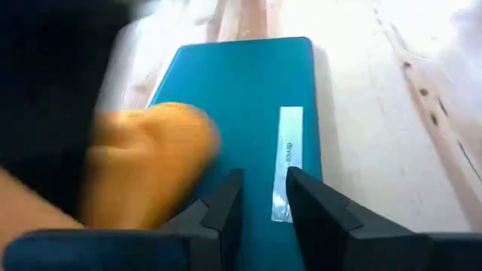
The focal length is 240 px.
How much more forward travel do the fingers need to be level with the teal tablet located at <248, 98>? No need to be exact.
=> 5 centimeters
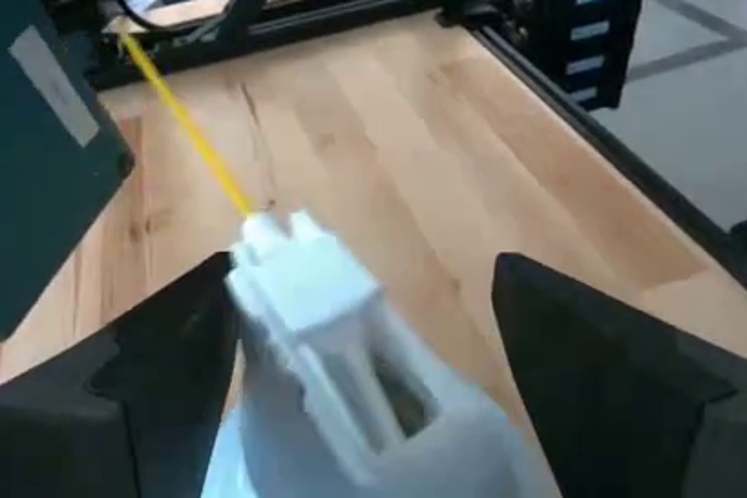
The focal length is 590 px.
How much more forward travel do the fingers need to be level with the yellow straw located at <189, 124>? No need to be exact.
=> 39 centimeters
